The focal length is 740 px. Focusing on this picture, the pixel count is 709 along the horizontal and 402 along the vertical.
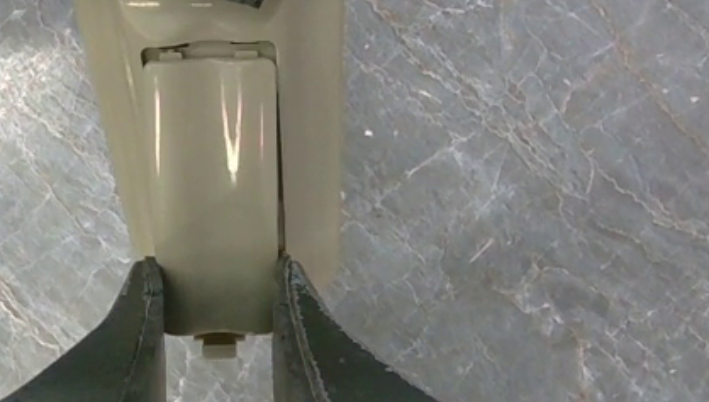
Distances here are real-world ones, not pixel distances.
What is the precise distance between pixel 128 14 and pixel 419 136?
185 mm

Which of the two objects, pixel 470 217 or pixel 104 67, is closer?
pixel 104 67

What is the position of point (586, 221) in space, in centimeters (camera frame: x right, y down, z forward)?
(9.1, 0.8, 31.4)

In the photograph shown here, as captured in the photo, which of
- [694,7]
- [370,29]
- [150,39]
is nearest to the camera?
[150,39]

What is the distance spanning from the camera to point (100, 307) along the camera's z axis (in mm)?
274

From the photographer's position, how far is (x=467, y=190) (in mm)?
303

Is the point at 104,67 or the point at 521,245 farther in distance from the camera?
the point at 521,245

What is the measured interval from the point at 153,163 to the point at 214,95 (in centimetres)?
1.8

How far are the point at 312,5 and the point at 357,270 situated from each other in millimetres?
177

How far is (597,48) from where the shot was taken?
1.024ft

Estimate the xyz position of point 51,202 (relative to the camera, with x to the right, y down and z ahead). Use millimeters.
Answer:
(-117, 1, 268)

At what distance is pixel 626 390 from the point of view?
321 mm

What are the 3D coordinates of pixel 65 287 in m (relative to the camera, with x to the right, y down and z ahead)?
(-0.112, 0.034, 0.271)

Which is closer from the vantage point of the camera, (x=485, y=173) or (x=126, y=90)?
(x=126, y=90)

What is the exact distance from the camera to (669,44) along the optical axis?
12.54 inches

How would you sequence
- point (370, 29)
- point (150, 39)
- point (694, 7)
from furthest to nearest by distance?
point (694, 7) → point (370, 29) → point (150, 39)

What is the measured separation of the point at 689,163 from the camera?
323mm

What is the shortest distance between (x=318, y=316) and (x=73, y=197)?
7.48 inches

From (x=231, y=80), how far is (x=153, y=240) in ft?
0.120

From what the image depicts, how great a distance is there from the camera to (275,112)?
0.136 m

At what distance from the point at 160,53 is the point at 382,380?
0.243ft

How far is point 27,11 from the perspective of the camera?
263 mm

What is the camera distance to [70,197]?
0.270 meters
